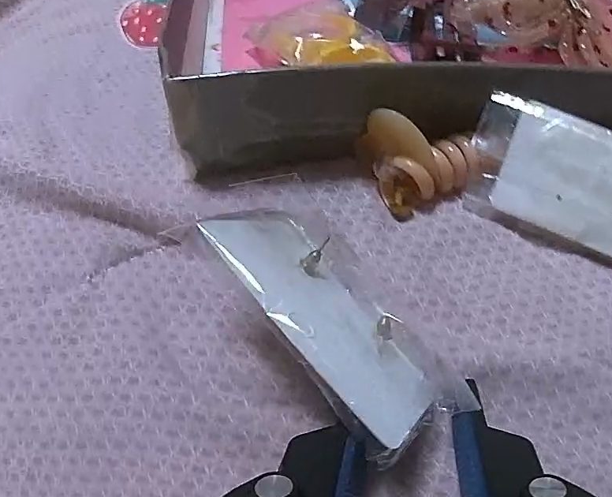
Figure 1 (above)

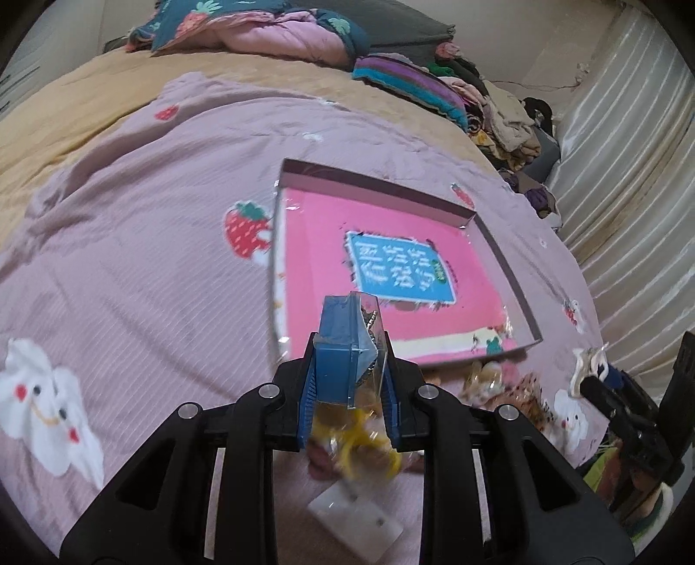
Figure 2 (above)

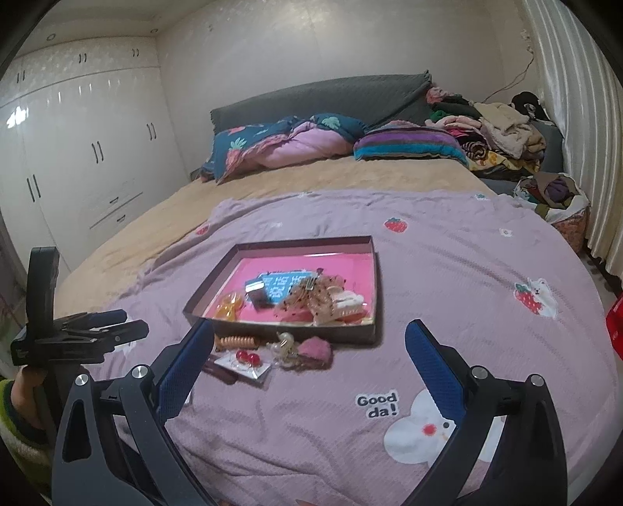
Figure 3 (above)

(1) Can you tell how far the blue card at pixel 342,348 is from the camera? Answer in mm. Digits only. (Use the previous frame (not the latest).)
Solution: 92
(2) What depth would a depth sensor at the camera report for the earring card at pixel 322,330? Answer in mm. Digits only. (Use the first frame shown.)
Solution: 104
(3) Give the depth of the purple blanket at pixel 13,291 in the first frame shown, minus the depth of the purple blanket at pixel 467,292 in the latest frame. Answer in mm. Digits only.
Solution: -179
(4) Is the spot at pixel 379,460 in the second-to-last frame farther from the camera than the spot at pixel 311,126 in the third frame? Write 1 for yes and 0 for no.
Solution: 0
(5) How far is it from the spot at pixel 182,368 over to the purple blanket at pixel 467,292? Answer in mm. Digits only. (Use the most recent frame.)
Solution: 387
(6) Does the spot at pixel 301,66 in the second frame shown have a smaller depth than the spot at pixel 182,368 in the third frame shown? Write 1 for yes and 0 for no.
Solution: 0
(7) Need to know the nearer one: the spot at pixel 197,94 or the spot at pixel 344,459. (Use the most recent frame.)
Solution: spot at pixel 344,459
